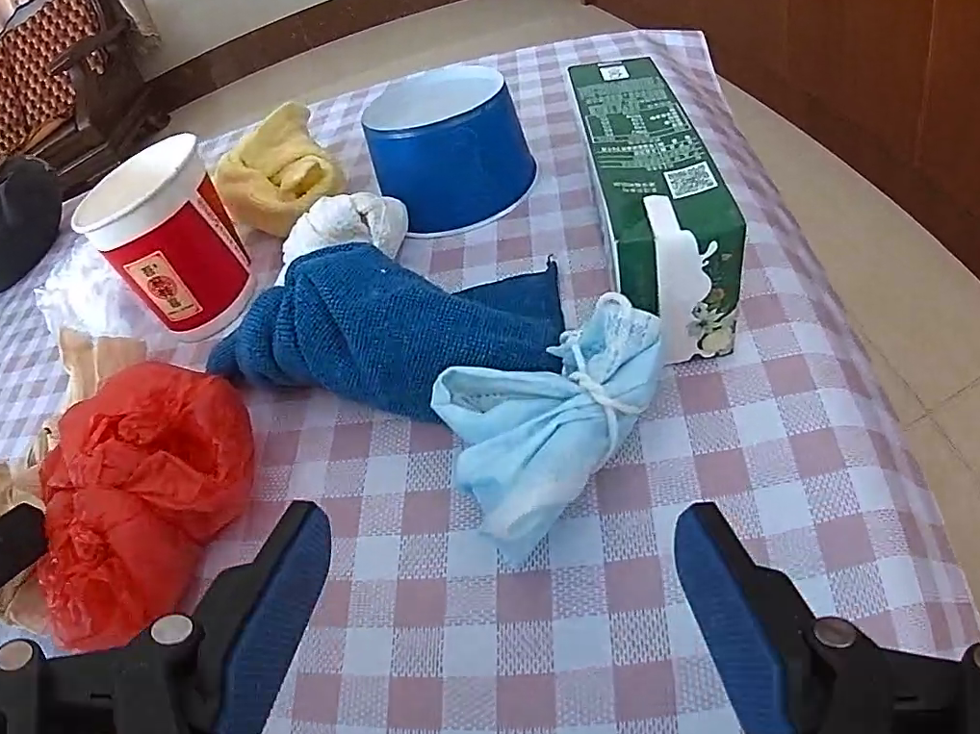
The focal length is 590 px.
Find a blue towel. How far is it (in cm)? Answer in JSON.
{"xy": [357, 327], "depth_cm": 17.5}
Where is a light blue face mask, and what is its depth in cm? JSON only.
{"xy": [533, 431], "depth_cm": 14.8}
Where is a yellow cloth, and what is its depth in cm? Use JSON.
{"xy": [277, 170], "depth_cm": 27.3}
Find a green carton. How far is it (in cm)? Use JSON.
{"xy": [673, 218], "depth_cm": 15.3}
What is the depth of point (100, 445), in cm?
15.3
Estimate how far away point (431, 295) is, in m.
0.183
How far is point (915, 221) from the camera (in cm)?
82.4
